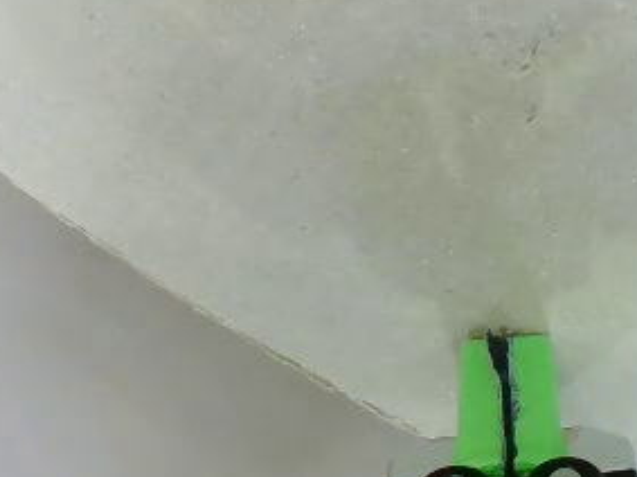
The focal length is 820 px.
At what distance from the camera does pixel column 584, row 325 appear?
14.4 centimetres, roughly.
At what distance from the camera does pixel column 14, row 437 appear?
26.4 centimetres, roughly.
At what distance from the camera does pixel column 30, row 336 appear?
24.4 centimetres, roughly.
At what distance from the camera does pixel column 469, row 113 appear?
11.9 centimetres, roughly.
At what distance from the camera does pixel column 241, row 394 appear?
25.1 centimetres, roughly.
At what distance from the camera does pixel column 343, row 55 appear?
11.7 centimetres, roughly.
